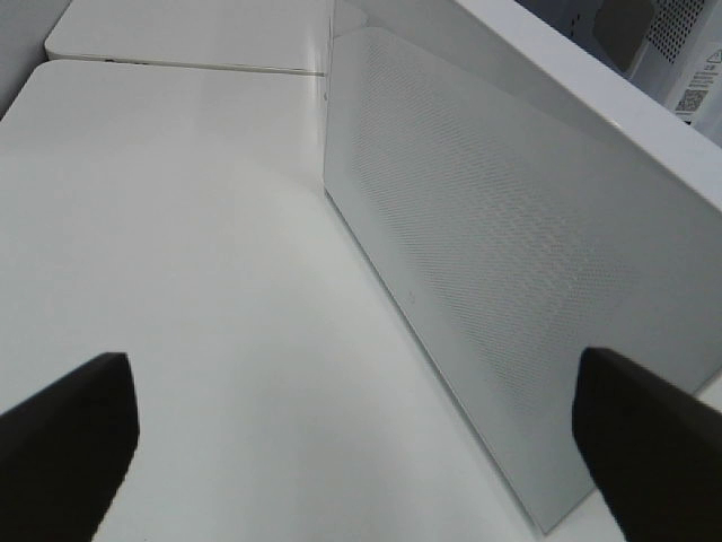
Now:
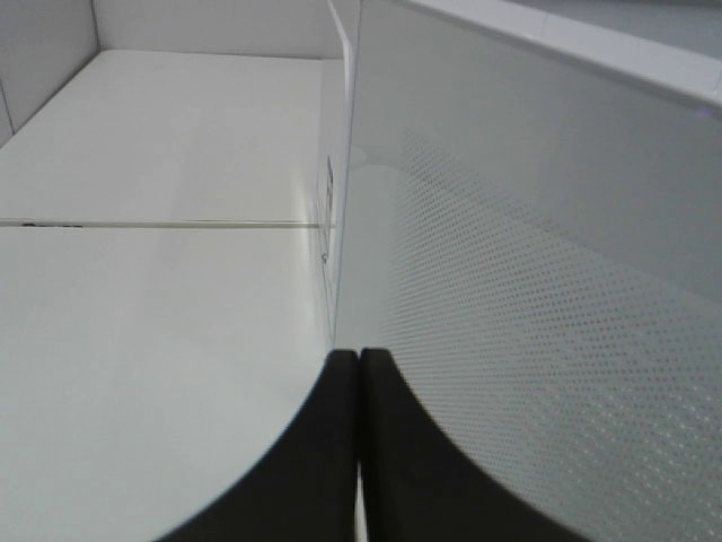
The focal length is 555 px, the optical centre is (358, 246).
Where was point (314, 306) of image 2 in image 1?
[317, 131]
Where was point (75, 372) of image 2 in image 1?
[159, 158]
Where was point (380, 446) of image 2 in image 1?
on the gripper
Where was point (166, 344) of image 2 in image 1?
[216, 147]
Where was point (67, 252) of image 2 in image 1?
[139, 82]
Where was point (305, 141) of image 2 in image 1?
[318, 3]
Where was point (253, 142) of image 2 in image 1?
[275, 2]
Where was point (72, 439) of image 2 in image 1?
[164, 194]
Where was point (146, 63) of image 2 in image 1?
out of view
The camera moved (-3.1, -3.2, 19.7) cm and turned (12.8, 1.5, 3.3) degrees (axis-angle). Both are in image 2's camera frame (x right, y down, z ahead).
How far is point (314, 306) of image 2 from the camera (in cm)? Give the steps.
Match in image 1: (317, 131)
Lens distortion: small
With the camera's turn undone = (317, 131) rotated by (-12.8, -1.5, -3.3) degrees = (300, 259)
Shift in y = 259 - 306 = -47 px
Pixels from centre = 259 - 246 = 13 px
Depth = (focal length * move down - pixels from centre * move ahead) / shift = (555 * (-3.2) - 13 * 19.7) / (-47) = (-1776 - 256.1) / (-47) = -2032.1 / (-47) = 43.2 cm
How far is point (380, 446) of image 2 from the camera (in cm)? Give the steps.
Match in image 1: it moves with the camera, so can't triangulate
Depth by eye ~ 8.1 cm
